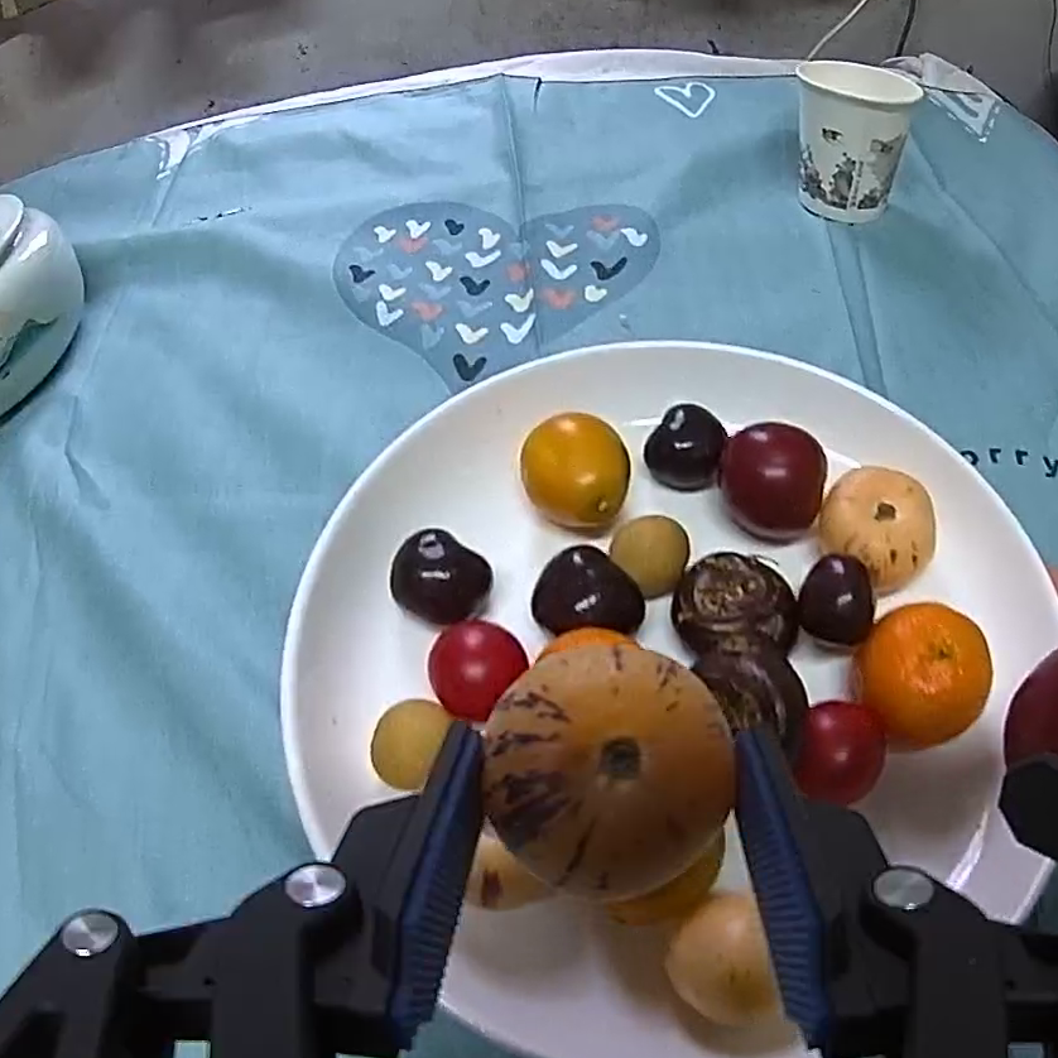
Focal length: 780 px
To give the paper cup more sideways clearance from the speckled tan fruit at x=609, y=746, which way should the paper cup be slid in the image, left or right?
Right.

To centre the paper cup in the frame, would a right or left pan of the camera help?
Right.

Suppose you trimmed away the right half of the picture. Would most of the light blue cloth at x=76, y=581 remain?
Yes.

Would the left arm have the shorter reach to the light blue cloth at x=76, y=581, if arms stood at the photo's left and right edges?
Yes.

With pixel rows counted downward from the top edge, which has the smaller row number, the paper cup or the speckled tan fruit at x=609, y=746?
The paper cup.

